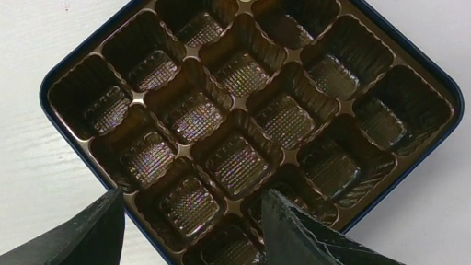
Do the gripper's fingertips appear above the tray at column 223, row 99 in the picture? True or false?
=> False
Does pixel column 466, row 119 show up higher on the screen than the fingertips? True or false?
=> True
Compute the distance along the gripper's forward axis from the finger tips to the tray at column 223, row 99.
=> About 107 mm
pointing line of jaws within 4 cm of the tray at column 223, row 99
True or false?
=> False
